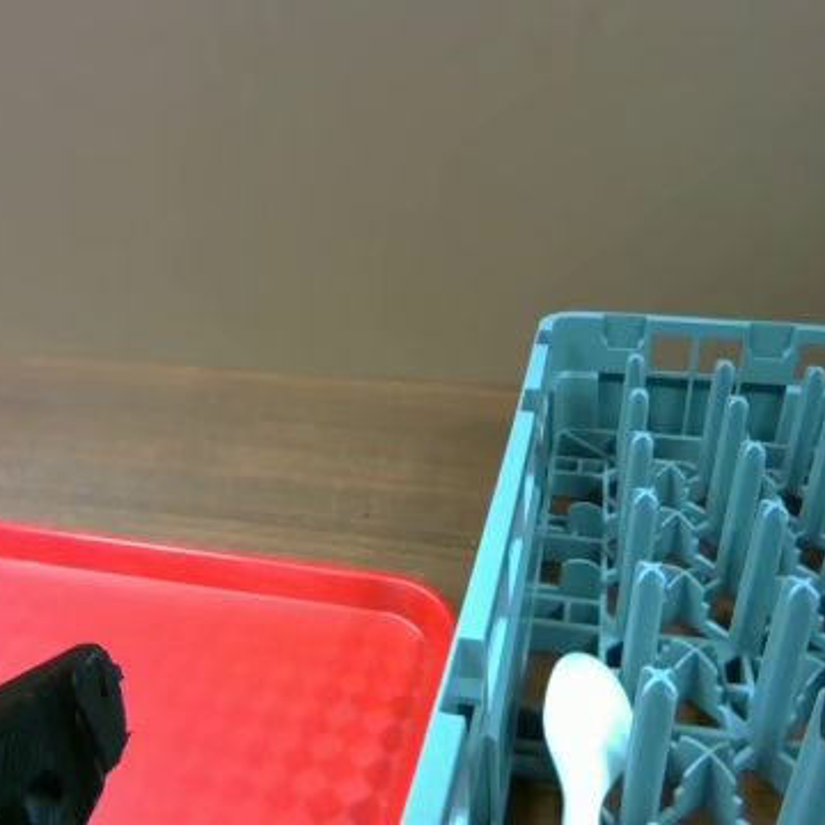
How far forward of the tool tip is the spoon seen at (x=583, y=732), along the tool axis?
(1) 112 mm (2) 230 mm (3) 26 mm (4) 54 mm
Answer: (1) 112 mm
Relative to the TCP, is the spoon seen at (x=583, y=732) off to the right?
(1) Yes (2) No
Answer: (1) Yes
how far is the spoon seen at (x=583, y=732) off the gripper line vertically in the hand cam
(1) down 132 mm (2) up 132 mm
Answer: (1) down 132 mm
